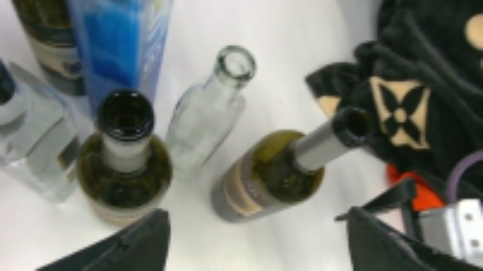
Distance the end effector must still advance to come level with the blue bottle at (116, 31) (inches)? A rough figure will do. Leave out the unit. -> 6
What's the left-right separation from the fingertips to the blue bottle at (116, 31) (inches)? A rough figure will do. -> left by 4
